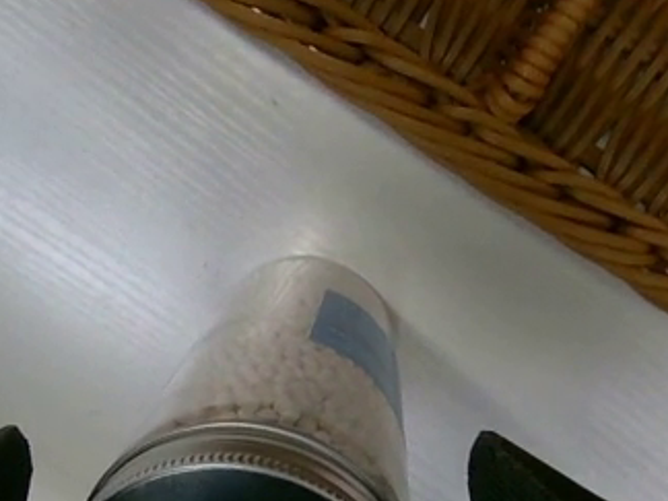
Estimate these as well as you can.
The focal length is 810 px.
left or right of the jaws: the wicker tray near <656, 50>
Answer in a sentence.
The wicker tray near <656, 50> lies to the gripper's right.

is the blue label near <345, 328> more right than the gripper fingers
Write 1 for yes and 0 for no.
1

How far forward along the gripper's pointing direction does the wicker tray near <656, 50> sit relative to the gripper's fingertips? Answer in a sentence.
Along the tool axis, the wicker tray near <656, 50> sits beyond the tool tip by 0.121 m.

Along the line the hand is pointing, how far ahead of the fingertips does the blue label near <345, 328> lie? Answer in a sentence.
The approach depth from the fingertips to the blue label near <345, 328> is about 0.046 m.

